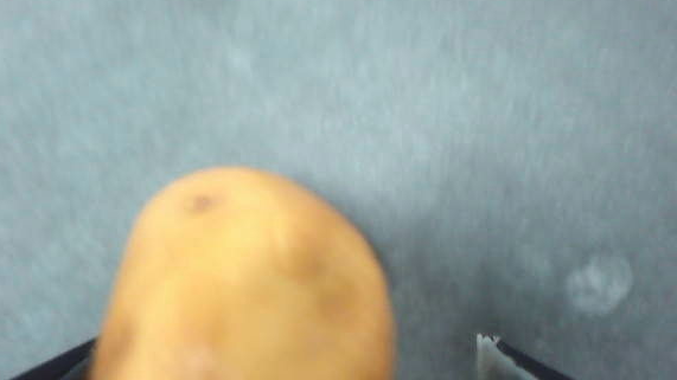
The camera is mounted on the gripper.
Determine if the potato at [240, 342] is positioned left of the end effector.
Yes
